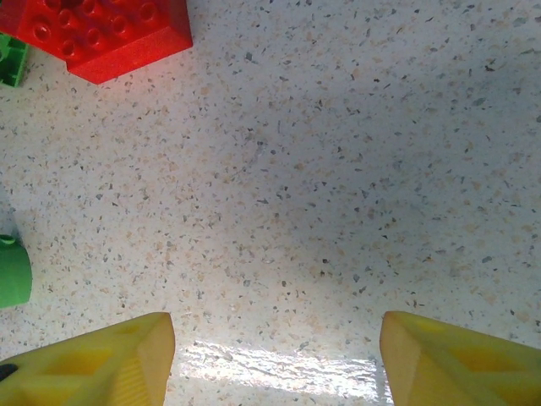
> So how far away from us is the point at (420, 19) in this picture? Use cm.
Roughly 13.1 cm.
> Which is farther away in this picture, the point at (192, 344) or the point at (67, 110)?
The farther one is the point at (67, 110).
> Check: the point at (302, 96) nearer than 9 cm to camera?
No.
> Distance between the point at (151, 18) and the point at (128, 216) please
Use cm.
My estimate is 9.6 cm.
